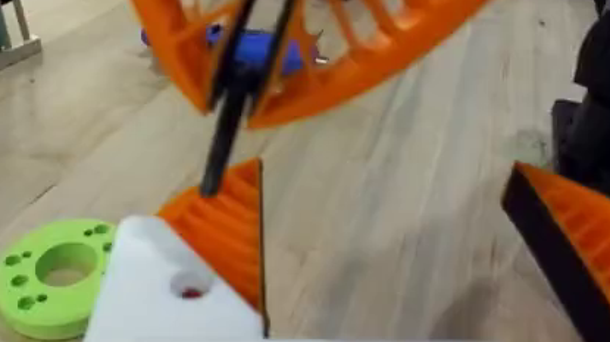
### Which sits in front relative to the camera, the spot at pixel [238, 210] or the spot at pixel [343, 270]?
The spot at pixel [238, 210]

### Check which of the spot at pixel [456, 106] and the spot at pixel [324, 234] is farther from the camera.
The spot at pixel [456, 106]

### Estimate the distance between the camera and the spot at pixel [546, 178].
0.155 m

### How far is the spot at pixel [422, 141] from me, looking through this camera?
0.515 m

